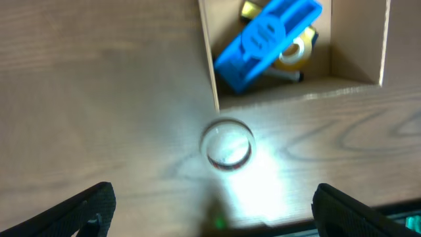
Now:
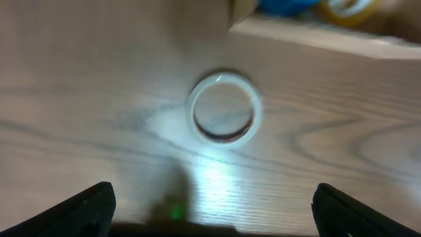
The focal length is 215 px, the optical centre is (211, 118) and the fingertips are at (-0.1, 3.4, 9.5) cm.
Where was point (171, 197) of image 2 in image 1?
[212, 214]
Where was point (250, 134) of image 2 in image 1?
[253, 158]
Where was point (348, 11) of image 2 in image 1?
[295, 57]
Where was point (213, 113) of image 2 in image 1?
[222, 151]
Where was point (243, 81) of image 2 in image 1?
[234, 125]
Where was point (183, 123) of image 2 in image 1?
[202, 164]
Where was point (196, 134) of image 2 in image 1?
[214, 169]
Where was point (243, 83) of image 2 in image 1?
[235, 127]
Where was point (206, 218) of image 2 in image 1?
[242, 222]
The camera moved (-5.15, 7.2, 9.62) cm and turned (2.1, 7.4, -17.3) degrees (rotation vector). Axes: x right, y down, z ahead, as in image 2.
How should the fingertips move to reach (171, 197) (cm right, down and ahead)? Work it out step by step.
Match in image 1: (212, 214)
Lens distortion: small
Without the rotation = (212, 214) rotated by (-2.1, -7.4, 17.3) degrees = (153, 217)
Shift in y = 217 - 197 = 20 px
Pixels from centre = 217 - 118 = 99 px
Depth = (focal length * move down - pixels from centre * move ahead) / shift = (215 * 7.2 - 99 * 9.62) / 20 = (1548 - 952.38) / 20 = 595.62 / 20 = 29.8 cm
Right of the camera = (x - centre x) * depth / focal length = (171 - 211) * 29.8 / 215 = -5.5 cm
Down from the camera = (y - centre y) * depth / focal length = (197 - 118) * 29.8 / 215 = 10.9 cm
Offset = (right, down, depth) - fingertips = (-5.5, 10.9, 29.8) - (-0.1, 3.4, 9.5) = (-5.4, 7.5, 20.3) cm
Between the fingers? no
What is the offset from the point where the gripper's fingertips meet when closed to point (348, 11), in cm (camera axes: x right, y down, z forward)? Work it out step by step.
Match in image 1: (295, 57)
Lens distortion: small
Without the rotation = (295, 57) rotated by (-2.1, -7.4, 17.3) degrees = (276, 90)
Shift in y = 90 - 11 = 79 px
Pixels from centre = 90 - 118 = -28 px
Depth = (focal length * move down - pixels from centre * move ahead) / shift = (215 * 7.2 - (-28) * 9.62) / 79 = (1548 - (-269.36)) / 79 = 1817.36 / 79 = 23.0 cm
Right of the camera: about 14.9 cm
Down from the camera: about -11.7 cm
Offset = (right, down, depth) - fingertips = (14.9, -11.7, 23.0) - (-0.1, 3.4, 9.5) = (15.0, -15.1, 13.5) cm
Between the fingers? no
